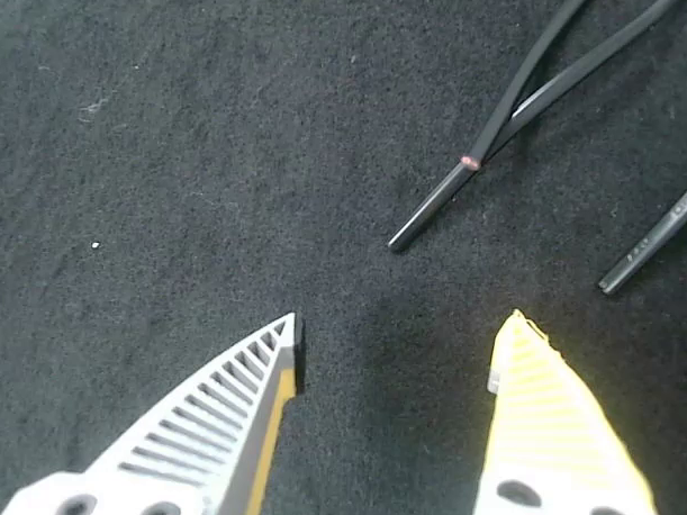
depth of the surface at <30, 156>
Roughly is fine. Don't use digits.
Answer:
One hundred eighty-two millimetres.
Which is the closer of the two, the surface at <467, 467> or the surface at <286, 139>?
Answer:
The surface at <467, 467>.
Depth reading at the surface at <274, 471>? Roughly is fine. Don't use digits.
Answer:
One hundred forty-five millimetres.
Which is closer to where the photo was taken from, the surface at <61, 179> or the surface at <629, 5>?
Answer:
The surface at <629, 5>.
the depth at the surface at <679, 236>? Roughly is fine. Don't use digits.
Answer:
One hundred thirty-three millimetres.
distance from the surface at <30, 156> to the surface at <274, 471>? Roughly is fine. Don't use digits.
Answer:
One hundred forty millimetres.
